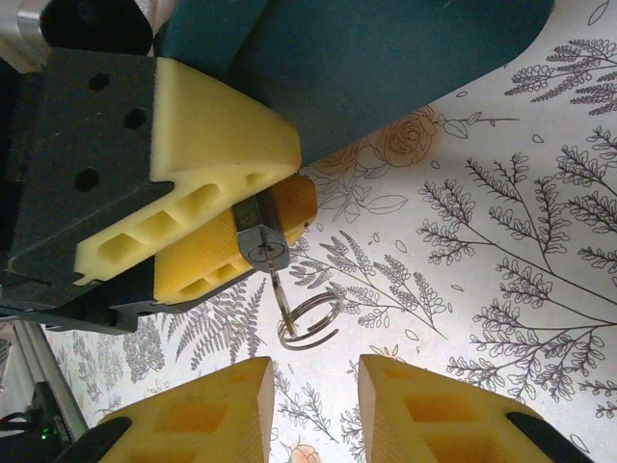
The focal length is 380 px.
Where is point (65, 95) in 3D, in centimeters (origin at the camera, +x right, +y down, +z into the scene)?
(-6.1, -3.3, 9.2)

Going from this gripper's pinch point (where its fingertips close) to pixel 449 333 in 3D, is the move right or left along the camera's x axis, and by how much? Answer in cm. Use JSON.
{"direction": "right", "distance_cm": 5.2}

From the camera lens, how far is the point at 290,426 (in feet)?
0.626

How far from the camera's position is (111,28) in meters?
0.143

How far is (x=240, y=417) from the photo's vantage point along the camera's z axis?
6.5 cm

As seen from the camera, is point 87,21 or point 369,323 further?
point 369,323

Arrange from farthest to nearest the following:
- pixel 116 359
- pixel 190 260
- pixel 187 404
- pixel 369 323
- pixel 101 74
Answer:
pixel 116 359, pixel 369 323, pixel 190 260, pixel 101 74, pixel 187 404

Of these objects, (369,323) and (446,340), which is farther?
(369,323)

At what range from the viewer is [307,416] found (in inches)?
7.26

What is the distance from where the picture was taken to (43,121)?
91 millimetres

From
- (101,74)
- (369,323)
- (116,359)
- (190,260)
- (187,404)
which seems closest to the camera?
(187,404)

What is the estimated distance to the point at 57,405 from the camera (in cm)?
42.8

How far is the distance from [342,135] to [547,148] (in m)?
0.071

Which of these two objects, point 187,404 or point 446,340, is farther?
point 446,340

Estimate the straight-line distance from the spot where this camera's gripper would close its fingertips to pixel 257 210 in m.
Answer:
0.044

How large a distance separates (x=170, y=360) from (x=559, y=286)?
254 mm

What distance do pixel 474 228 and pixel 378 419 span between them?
94 millimetres

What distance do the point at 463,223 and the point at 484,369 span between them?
0.177 feet

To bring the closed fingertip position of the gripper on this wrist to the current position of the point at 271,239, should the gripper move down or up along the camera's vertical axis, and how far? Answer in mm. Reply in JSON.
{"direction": "up", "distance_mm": 33}

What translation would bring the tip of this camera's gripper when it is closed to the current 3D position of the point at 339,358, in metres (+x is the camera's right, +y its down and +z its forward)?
(0.012, 0.024, 0.083)

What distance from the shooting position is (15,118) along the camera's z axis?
10.2 centimetres

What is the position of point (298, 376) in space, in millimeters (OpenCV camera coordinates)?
(-7, 74, 192)

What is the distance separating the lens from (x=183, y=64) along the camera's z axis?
0.294ft

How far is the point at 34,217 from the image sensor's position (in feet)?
0.267

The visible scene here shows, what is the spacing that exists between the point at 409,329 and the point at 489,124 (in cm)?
8.7

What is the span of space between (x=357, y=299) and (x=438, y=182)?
0.063 m

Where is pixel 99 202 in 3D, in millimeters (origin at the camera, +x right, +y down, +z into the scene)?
(-45, -6, 80)
